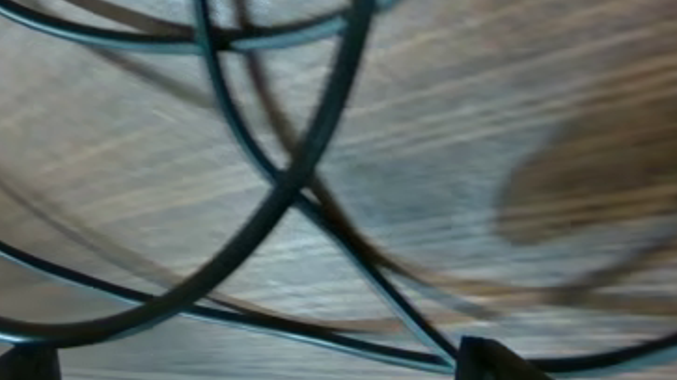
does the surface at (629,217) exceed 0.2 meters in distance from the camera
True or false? false
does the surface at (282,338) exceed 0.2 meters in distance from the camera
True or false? false
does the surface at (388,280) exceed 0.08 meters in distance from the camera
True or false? true
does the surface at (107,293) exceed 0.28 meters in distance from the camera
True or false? false
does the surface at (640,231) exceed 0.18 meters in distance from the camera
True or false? false
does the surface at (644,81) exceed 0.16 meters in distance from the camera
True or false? false
